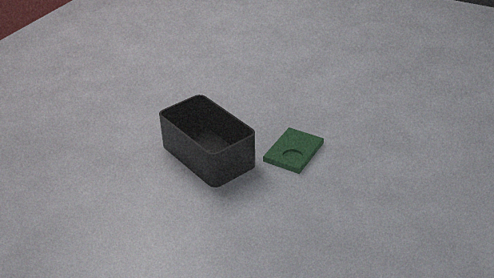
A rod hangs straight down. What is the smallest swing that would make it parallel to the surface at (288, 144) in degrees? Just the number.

90

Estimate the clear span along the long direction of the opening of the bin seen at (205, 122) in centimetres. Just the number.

11.0

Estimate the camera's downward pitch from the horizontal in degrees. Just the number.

37

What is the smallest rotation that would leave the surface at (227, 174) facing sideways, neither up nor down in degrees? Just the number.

0

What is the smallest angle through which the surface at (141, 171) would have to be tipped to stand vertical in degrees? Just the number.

90

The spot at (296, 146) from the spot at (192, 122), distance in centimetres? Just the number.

14.2

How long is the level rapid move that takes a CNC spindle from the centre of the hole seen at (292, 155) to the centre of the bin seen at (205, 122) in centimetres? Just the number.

10.6

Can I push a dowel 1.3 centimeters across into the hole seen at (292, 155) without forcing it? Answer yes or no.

yes

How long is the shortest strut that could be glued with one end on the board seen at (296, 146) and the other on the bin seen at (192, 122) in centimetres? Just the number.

1.0

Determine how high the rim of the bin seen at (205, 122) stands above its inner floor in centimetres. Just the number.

4.7

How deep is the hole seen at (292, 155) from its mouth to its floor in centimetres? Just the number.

0.4

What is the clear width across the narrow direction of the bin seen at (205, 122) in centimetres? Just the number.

6.3

